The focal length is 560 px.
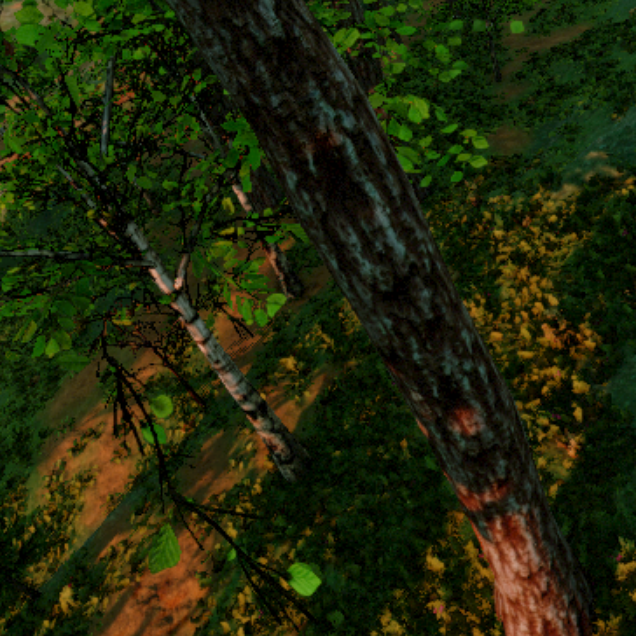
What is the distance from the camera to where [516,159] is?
695 inches

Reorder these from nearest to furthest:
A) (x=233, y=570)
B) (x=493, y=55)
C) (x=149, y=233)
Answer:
(x=233, y=570) → (x=493, y=55) → (x=149, y=233)

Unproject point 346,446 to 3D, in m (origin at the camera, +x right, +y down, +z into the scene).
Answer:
(0.62, 2.56, 12.03)

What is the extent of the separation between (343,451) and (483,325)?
390 centimetres

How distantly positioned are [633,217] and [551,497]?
5.79m

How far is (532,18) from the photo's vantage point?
79.1ft

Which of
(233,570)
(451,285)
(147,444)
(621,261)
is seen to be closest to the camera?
(451,285)

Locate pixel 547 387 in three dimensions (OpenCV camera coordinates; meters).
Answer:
(4.11, 1.16, 10.10)

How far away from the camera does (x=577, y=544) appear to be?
8.04 meters

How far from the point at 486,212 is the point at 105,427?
13.1 meters

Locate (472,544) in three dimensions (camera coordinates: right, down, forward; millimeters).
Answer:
(2371, 3354, 8981)

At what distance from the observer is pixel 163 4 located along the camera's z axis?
947 centimetres

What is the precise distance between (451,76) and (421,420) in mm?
3328

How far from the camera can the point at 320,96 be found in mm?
3084

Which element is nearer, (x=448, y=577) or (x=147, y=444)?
(x=448, y=577)

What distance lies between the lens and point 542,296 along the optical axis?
36.9ft

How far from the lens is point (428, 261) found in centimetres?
382

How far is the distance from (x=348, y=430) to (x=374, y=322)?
850 cm

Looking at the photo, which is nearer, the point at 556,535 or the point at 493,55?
the point at 556,535

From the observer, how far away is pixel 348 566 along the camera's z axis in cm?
1001

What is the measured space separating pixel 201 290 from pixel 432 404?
55.0ft

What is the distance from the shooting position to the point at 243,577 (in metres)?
11.2

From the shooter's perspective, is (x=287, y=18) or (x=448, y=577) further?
(x=448, y=577)
